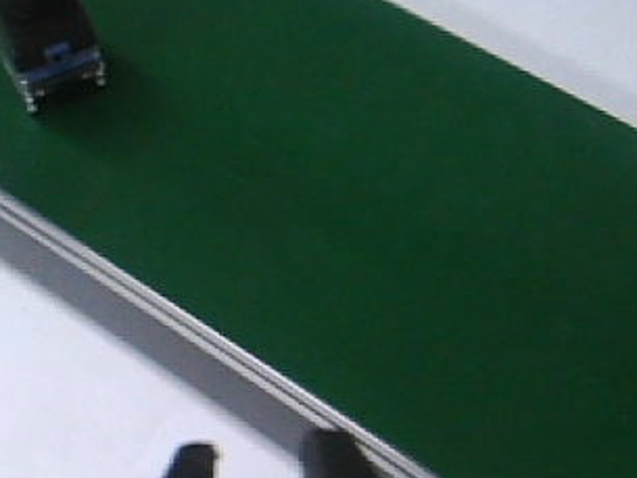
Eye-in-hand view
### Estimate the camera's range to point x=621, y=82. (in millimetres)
459 millimetres.

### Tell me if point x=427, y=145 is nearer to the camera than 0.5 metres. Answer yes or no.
Yes.

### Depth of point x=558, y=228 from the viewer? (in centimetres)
Around 34.4 centimetres.

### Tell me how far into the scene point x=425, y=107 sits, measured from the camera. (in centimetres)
I'd estimate 36.2 centimetres.

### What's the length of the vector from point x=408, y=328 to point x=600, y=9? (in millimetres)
Roughly 226 millimetres in a straight line.

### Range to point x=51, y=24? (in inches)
It's roughly 12.0 inches from the lens.

